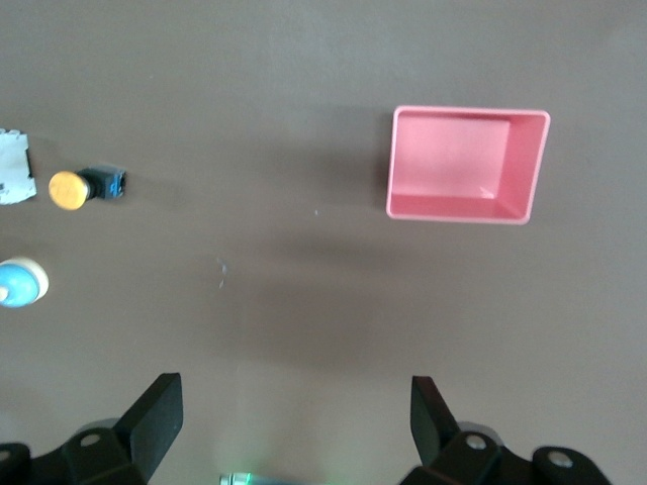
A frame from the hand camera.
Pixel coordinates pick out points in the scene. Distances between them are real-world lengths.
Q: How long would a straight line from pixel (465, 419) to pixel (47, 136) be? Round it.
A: I'd say 67 centimeters.
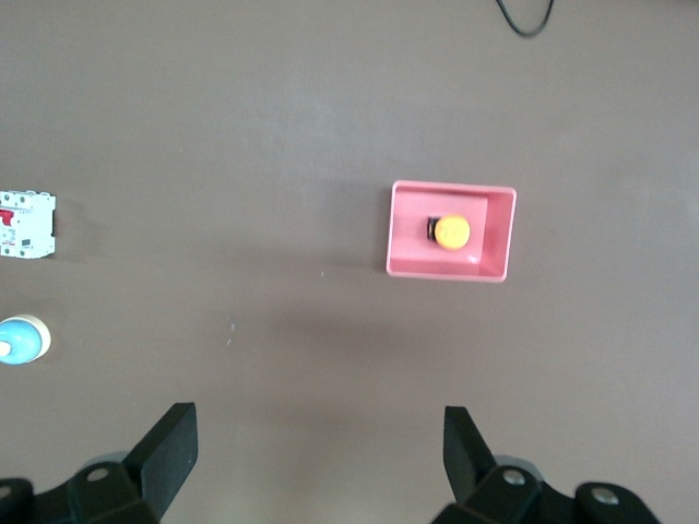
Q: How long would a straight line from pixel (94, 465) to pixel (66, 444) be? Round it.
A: I'd say 63 centimeters.
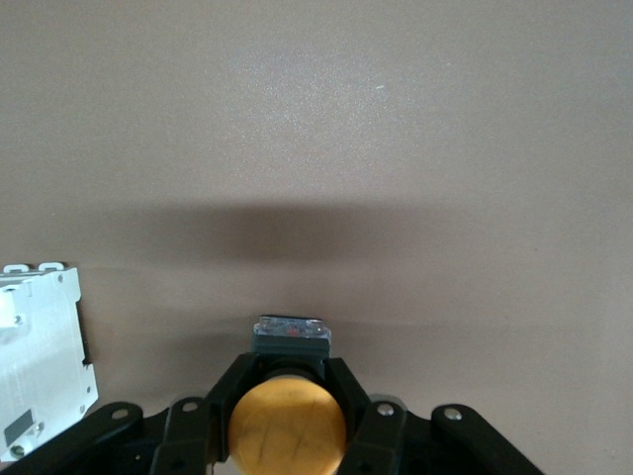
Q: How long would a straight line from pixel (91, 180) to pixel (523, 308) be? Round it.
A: I'd say 23 centimeters.
